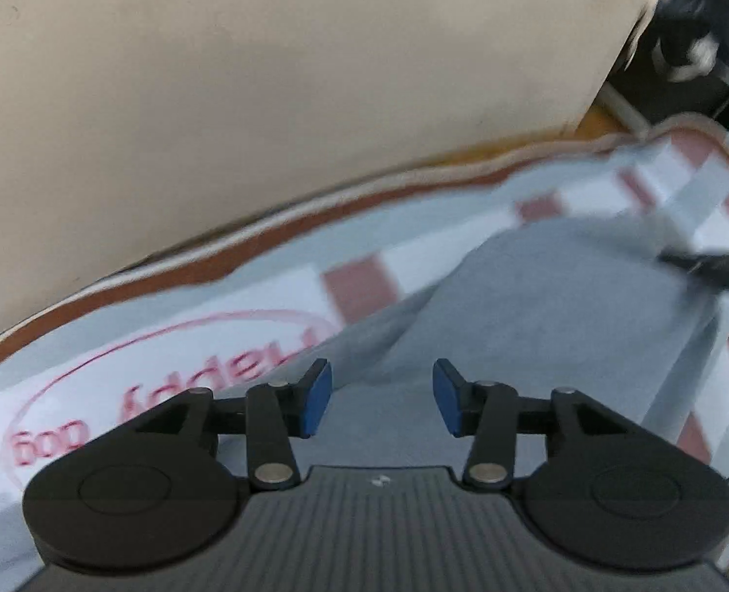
With point x=431, y=576 set to zero depth, point x=500, y=453 sits at 2.8 centimeters.
For point x=650, y=507 versus point x=128, y=440, the deeper object is point x=128, y=440.
Going straight from point x=650, y=507 to point x=431, y=576 covers 4.2 centimeters.
Point x=275, y=477 has a depth from the camera of 6.2 centimeters.
Point x=662, y=475 appears at a camera distance of 4.7 centimeters.
Point x=238, y=372 is at a depth of 19.5 centimeters.
From point x=128, y=440 to point x=275, y=477 it is 3.6 centimeters.
